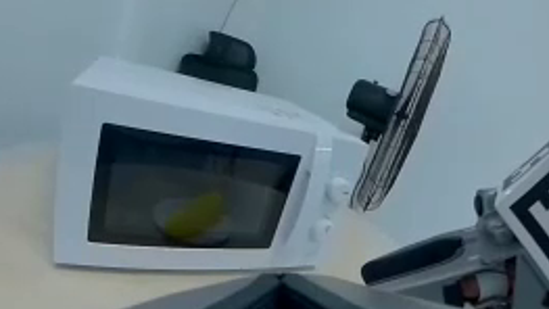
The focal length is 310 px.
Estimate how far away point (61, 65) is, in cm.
106.8
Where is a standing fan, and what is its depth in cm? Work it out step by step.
Location: (401, 117)
Edges: (349, 94), (421, 122)
Apparent span = √((421 − 349)² + (122 − 94)²) = 77 px
True span ≈ 30.1 cm
Distance = focal length × true span ÷ apparent span = 310 × 30.1 ÷ 77 = 121.2 cm
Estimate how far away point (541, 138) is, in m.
1.310
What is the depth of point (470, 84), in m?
1.425
